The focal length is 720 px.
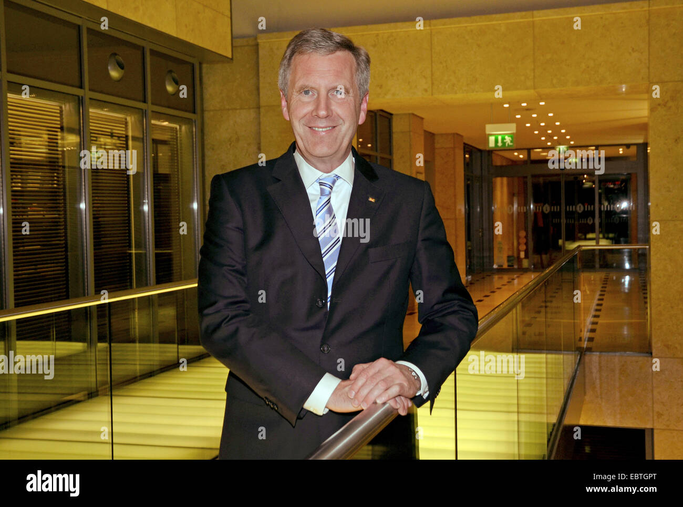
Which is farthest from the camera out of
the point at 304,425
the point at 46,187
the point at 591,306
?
the point at 591,306

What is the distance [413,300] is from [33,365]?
345 inches

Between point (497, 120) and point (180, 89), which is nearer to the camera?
point (180, 89)

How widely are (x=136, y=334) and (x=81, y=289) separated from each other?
1999mm

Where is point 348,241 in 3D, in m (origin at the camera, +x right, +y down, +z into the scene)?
(0.02, -0.03, 1.59)

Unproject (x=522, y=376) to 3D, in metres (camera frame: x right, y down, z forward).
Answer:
(1.08, 0.73, 4.27)

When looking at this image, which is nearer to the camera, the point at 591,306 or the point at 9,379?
the point at 9,379

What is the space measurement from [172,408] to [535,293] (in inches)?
99.8

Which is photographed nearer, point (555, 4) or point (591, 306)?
point (555, 4)

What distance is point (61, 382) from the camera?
376cm

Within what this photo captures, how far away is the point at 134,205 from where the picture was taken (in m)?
7.61

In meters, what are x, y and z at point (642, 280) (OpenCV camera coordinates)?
(7.17, 0.64, 17.08)

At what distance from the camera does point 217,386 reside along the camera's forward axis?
503cm

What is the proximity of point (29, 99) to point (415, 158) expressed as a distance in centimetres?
741

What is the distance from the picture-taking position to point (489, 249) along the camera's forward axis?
67.7ft

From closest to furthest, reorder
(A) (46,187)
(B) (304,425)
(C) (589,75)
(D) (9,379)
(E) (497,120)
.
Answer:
(B) (304,425)
(D) (9,379)
(A) (46,187)
(C) (589,75)
(E) (497,120)

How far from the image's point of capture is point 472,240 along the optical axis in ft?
66.0

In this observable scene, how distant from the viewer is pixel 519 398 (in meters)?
4.14

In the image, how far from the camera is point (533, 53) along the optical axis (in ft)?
27.9

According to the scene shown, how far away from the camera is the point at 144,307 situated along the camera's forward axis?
5207mm

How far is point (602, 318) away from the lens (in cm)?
1155

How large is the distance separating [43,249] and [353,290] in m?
5.35

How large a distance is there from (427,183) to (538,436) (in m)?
3.43
